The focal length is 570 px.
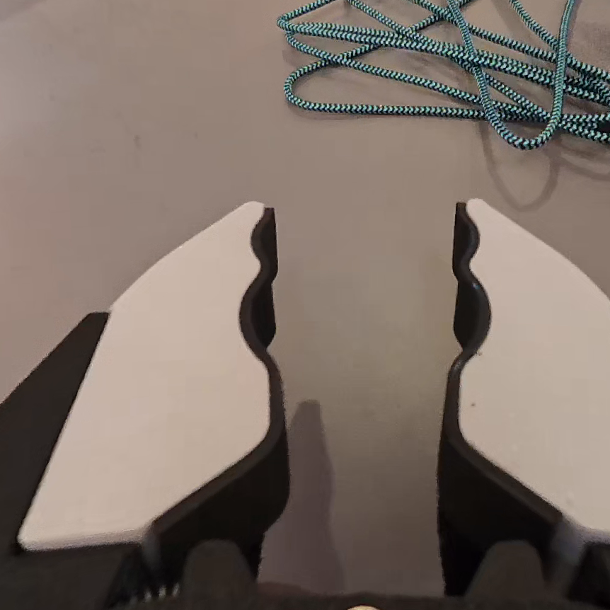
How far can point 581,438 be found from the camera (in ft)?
0.23

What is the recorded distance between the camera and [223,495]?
0.07 meters

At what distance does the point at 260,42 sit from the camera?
0.27 metres

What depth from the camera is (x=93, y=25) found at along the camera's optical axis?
0.992ft

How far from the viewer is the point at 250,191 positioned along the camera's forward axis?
0.750 ft

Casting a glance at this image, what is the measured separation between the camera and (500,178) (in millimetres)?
209

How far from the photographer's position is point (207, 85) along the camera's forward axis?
0.26 m

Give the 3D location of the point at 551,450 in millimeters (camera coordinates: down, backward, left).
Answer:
(18, -69, -31)

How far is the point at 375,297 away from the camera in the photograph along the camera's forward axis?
19.6 cm

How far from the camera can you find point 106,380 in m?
0.09
